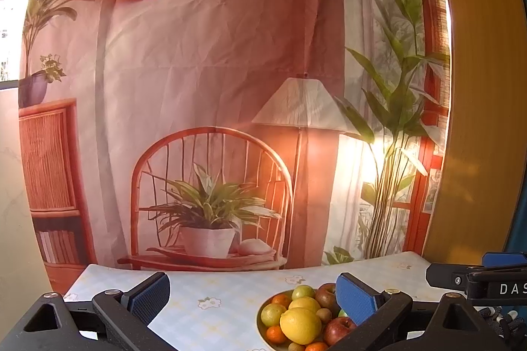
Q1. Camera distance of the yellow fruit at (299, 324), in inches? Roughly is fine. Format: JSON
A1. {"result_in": 15}

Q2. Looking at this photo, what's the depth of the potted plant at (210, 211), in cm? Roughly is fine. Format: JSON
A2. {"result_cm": 69}

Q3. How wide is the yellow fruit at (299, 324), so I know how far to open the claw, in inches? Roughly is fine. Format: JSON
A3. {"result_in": 2}

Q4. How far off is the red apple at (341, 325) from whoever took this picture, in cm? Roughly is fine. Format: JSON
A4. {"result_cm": 38}

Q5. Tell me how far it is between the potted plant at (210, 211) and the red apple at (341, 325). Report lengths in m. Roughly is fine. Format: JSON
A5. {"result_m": 0.42}

